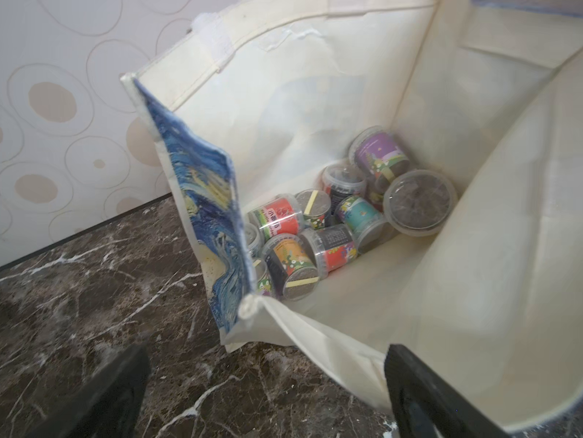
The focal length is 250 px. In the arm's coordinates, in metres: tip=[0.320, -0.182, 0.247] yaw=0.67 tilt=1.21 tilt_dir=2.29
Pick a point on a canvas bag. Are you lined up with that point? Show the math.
Canvas bag: pixel (492, 87)
Going straight down, the gripper lands at: (297, 420)
Offset right in the image: about 0.189 m
Offset up in the image: about 0.184 m
Image right, in the arm's axes = (cos(yaw), sin(yaw)) = (cos(0.67), sin(0.67)) = (0.784, 0.621)
Image up, in the arm's axes = (-sin(yaw), cos(yaw)) = (-0.621, 0.784)
Move = offset right * image right + offset up * image up = 0.189 * (0.784, 0.621) + 0.184 * (-0.621, 0.784) = (0.034, 0.262) m
Goal = tip + move = (0.320, -0.182) + (0.034, 0.262) = (0.354, 0.080) m
Distance to move = sqrt(0.034^2 + 0.262^2) = 0.264 m
Lined up (within 0.02 m)? 0.264 >= 0.02, so no
